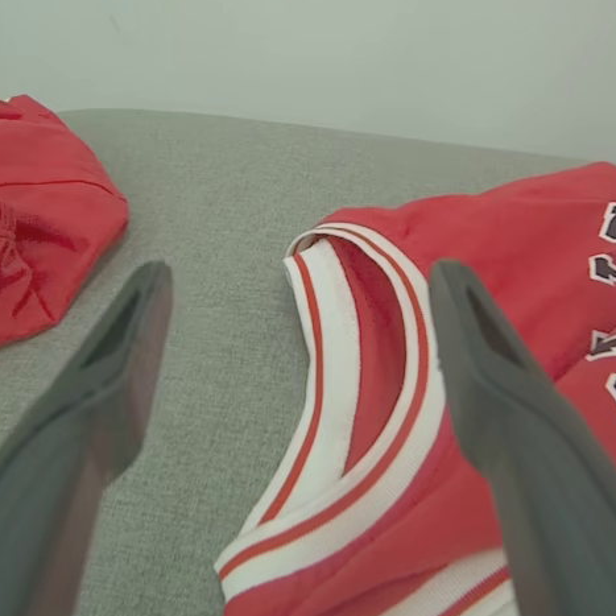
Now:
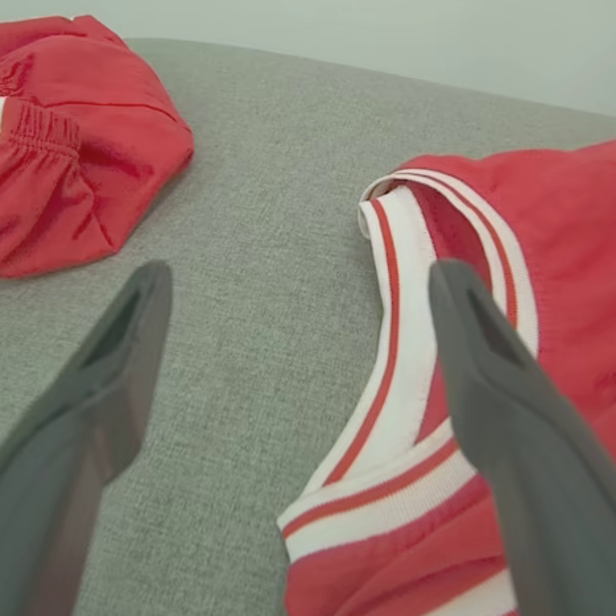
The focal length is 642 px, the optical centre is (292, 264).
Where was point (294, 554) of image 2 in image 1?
[230, 594]
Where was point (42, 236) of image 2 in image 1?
out of view
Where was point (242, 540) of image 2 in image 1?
[182, 587]
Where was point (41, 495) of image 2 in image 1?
on the gripper
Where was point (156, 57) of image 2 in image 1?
[92, 130]
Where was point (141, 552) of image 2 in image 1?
[89, 607]
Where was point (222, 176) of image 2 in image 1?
[156, 241]
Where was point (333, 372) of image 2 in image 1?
[264, 419]
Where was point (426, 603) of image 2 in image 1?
out of view
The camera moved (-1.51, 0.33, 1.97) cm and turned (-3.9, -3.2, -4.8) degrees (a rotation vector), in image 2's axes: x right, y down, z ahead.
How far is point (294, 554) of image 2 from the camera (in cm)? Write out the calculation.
In image 1: (230, 594)
Lens distortion: small
With the camera's turn undone = (230, 594) rotated by (3.9, 3.2, 4.8) degrees = (243, 535)
Parallax in x = 243 - 294 = -51 px
Pixels from centre = 243 - 292 = -49 px
Depth = (focal length * move right - pixels from centre * move ahead) / parallax = (642 * (-1.51) - (-49) * 1.97) / (-51) = (-969.42 - (-96.53)) / (-51) = -872.89 / (-51) = 17.1 cm
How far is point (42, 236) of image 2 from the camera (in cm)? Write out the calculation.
In image 1: out of view, so can't triangulate
Depth ~ 24.6 cm
